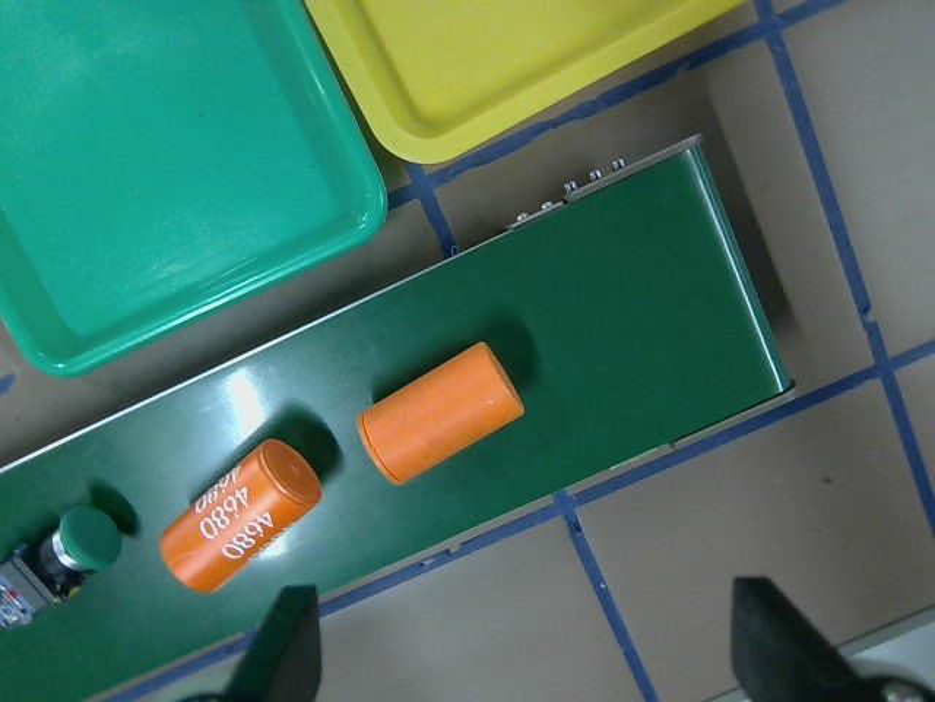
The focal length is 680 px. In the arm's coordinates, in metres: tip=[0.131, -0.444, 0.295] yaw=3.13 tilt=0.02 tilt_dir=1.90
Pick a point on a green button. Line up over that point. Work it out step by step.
Green button: at (89, 534)
Going straight down, the gripper lands at: (491, 413)
Offset right in the image ~ -0.231 m
Offset up in the image ~ -0.070 m
Image right, in the arm's axes = (cos(yaw), sin(yaw)) = (cos(3.13), sin(3.13)) = (-1.000, 0.012)
Image up, in the arm's axes = (-sin(yaw), cos(yaw)) = (-0.012, -1.000)
Move = offset right * image right + offset up * image up = -0.231 * (-1.000, 0.012) + (-0.070) * (-0.012, -1.000) = (0.232, 0.067) m
Goal = tip + move = (0.131, -0.444) + (0.232, 0.067) = (0.363, -0.377) m
Length of the move = sqrt(0.232**2 + 0.067**2) = 0.241 m
Lined up before moving (within 0.02 m)? 0.241 >= 0.02, so no
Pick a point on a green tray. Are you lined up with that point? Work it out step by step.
Green tray: at (186, 164)
Going straight down, the gripper lands at: (491, 413)
Offset right in the image ~ -0.186 m
Offset up in the image ~ 0.145 m
Image right, in the arm's axes = (cos(yaw), sin(yaw)) = (cos(3.13), sin(3.13)) = (-1.000, 0.012)
Image up, in the arm's axes = (-sin(yaw), cos(yaw)) = (-0.012, -1.000)
Move = offset right * image right + offset up * image up = -0.186 * (-1.000, 0.012) + 0.145 * (-0.012, -1.000) = (0.184, -0.147) m
Goal = tip + move = (0.131, -0.444) + (0.184, -0.147) = (0.315, -0.591) m
Length of the move = sqrt(0.184**2 + (-0.147)**2) = 0.236 m
Lined up (within 0.02 m)? 0.236 >= 0.02, so no
